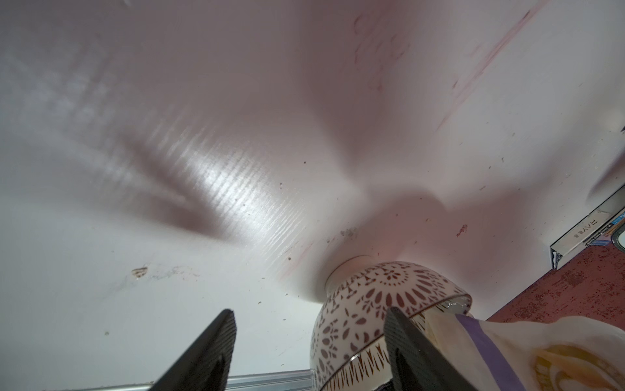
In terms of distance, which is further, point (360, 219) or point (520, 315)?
point (520, 315)

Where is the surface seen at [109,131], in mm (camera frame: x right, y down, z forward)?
(-66, -19, 72)

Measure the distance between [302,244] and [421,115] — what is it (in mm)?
97

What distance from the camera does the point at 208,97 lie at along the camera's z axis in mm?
77

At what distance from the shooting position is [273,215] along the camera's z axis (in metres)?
0.117

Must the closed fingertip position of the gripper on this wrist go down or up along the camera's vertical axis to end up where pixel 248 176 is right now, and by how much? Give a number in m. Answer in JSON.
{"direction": "up", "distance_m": 0.058}

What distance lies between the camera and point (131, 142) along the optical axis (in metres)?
0.076

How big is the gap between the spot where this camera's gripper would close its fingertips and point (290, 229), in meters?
0.046

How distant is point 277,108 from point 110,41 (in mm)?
51

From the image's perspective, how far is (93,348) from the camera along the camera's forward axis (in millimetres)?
120

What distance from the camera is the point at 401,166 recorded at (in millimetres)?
134

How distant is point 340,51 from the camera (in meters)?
0.085

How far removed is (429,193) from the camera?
161mm

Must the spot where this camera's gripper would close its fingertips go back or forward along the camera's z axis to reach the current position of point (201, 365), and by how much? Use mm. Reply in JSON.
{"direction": "back", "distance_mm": 29}

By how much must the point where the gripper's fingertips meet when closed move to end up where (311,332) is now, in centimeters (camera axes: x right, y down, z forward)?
(0.1, 7.5, 11.8)

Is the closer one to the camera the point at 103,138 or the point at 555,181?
the point at 103,138

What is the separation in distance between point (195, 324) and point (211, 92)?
5.31 inches

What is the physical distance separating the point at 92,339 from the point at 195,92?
13.6cm

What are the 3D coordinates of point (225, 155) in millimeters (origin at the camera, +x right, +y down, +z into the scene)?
(-35, -15, 90)

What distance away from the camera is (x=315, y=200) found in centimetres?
12.2

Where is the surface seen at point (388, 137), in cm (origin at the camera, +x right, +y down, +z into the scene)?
(4.2, -2.9, 11.8)

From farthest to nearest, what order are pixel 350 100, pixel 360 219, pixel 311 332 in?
pixel 311 332 → pixel 360 219 → pixel 350 100

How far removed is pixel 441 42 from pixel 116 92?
129 mm

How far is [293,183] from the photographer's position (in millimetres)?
111

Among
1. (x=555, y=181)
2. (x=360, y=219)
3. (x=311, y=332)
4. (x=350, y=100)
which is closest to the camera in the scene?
(x=350, y=100)

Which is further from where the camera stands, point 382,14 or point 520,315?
point 520,315

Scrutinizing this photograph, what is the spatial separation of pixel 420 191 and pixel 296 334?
0.161 meters
